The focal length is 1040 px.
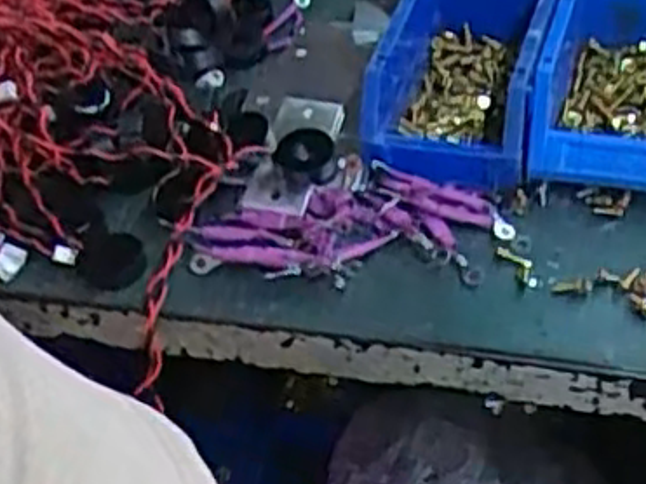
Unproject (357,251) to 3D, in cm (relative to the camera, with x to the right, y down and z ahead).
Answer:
(2.1, 0.6, 61.7)

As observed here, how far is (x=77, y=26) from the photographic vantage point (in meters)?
0.691

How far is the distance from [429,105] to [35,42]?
0.255m

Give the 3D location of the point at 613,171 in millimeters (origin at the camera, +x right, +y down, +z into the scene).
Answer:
(173, -42, 603)

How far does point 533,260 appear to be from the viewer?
59.4 centimetres

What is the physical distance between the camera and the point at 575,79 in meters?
0.695

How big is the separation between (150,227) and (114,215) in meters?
0.024

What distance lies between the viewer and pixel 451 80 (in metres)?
0.711

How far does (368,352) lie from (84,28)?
0.287 meters

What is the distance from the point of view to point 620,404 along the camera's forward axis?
0.537 metres

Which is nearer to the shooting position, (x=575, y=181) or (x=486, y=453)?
(x=575, y=181)

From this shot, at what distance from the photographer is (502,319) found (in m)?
0.571

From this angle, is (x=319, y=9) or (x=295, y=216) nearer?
(x=295, y=216)

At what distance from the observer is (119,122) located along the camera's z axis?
0.666 metres

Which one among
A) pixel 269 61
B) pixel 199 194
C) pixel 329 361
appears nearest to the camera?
pixel 329 361

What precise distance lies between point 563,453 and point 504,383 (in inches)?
9.89

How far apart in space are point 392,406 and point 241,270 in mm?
264

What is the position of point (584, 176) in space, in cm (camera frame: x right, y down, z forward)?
(15.7, -3.9, 60.9)

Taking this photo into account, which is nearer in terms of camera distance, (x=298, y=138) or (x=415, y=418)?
(x=298, y=138)

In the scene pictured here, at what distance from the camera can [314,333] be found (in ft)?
1.884

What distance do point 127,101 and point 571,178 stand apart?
286 mm

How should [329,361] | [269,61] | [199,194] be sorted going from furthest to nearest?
[269,61] → [199,194] → [329,361]

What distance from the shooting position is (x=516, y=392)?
556 mm
